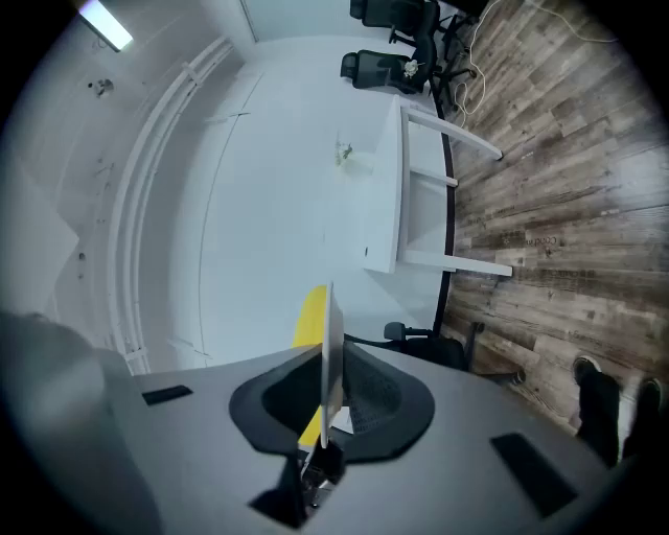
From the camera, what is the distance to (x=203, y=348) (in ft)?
3.811

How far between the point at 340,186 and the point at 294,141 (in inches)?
23.87

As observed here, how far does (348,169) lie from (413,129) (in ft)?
2.725

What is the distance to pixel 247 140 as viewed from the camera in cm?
113.3

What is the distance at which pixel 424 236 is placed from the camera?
1.150 meters

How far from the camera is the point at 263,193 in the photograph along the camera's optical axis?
114.7 centimetres

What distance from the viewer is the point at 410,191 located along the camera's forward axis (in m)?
1.138

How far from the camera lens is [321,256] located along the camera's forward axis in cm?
116.5

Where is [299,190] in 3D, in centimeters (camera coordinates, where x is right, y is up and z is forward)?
(-27.5, 59.4, 114.9)

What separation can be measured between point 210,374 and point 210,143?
2107mm

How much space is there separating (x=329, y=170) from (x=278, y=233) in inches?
25.35

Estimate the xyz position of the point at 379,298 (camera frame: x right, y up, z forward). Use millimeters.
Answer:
(350, -246, 1179)

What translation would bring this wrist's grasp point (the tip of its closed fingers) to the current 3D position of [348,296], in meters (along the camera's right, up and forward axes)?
(0.113, -0.172, 1.070)

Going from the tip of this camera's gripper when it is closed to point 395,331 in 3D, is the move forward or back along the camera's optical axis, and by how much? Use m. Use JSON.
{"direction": "forward", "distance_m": 0.601}

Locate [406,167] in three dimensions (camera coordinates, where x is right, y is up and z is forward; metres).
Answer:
(0.293, 0.406, 0.553)

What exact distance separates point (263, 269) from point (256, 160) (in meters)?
0.954

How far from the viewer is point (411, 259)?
585mm

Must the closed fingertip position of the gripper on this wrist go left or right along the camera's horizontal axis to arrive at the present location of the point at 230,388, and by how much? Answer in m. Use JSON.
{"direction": "left", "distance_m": 0.035}

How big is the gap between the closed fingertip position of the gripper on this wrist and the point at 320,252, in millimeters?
1074

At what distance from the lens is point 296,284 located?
116.9 cm

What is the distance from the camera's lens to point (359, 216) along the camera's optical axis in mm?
1158

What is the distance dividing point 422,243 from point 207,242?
1.803 metres
